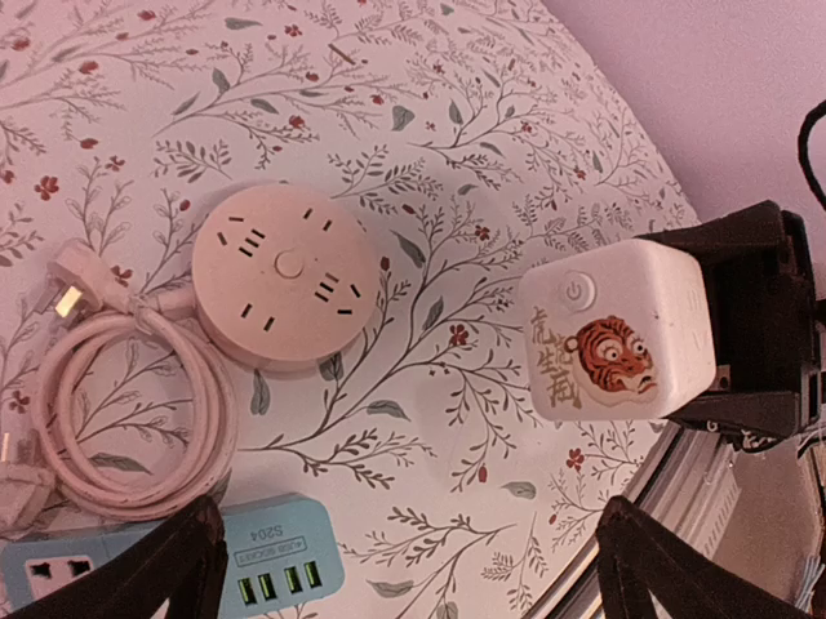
1. If someone denied that the round pink power strip at [285, 265] is farther from the camera than the white cube adapter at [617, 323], would they be right or wrong?
wrong
2. From the camera's view, which way, left or right, would the blue power strip at [285, 560] need to slide to meet the gripper?
right
3. If I drag the blue power strip at [285, 560] straight toward the white cube adapter, which way does it move in the image, left or right?
right
4. If the round pink power strip at [285, 265] were nudged slightly to the left in the image, would the gap between it and the white cube adapter in the photo shrink?
no
5. If someone wants the gripper to touch the round pink power strip at [285, 265], which way, left or right, should they move it in the camera's view?
left
